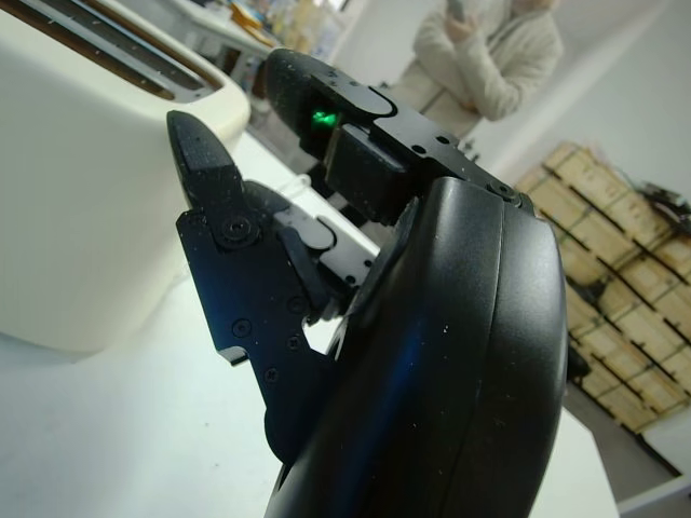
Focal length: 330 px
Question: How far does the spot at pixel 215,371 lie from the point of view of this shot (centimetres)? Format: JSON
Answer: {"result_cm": 25}

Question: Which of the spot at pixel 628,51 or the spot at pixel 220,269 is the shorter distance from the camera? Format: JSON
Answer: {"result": "spot at pixel 220,269"}

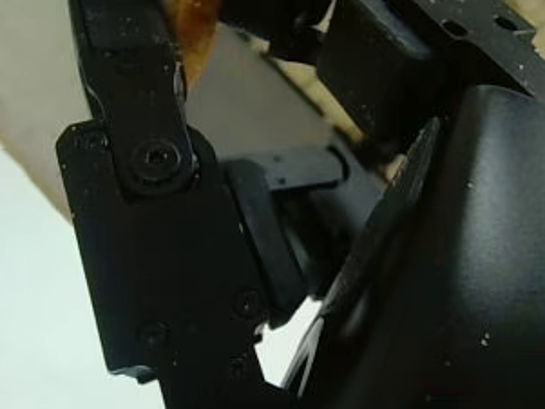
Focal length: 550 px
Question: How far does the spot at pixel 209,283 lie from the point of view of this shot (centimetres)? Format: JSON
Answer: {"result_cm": 7}

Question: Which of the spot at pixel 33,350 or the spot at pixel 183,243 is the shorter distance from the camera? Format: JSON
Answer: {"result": "spot at pixel 183,243"}

